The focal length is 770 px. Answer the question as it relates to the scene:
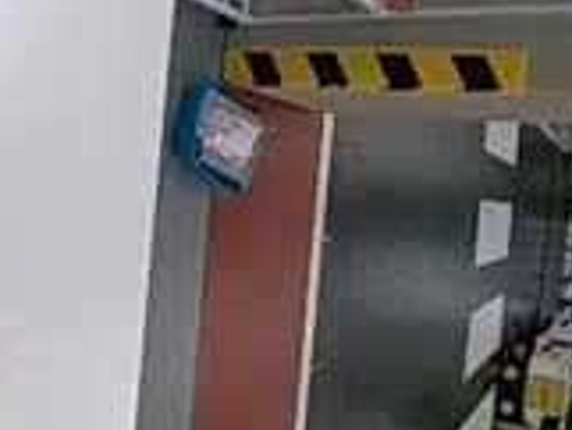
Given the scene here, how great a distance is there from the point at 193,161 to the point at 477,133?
448.4 centimetres

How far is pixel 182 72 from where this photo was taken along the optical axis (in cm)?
195.0

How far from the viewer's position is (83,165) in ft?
1.186

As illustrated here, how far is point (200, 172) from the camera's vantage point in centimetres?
200.1

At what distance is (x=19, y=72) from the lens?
12.43 inches

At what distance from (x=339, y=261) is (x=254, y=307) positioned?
2.750 ft

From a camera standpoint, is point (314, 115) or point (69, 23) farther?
point (314, 115)

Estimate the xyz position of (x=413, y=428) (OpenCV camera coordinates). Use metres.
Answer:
(0.784, 1.331, 4.979)

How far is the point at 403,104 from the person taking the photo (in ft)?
7.912

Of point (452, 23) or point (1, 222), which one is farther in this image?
point (452, 23)

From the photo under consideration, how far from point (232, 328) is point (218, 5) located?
0.997 metres

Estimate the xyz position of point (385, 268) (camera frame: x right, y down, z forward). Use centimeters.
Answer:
(49.1, 26.6, 398.9)

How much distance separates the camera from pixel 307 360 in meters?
3.032

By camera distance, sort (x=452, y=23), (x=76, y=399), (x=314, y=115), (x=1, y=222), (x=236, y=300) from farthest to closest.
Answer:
1. (x=314, y=115)
2. (x=236, y=300)
3. (x=452, y=23)
4. (x=76, y=399)
5. (x=1, y=222)

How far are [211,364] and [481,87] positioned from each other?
1.085 meters

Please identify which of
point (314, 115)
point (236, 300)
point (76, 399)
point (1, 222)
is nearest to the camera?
point (1, 222)

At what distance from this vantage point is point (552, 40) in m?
1.807

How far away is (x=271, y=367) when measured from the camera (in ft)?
8.887

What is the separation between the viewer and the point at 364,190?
3.521 meters

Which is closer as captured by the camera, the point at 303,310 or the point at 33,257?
the point at 33,257

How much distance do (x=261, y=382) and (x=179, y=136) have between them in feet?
3.433

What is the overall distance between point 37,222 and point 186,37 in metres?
1.678

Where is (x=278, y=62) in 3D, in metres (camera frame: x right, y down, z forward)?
(-0.024, -0.416, 2.083)
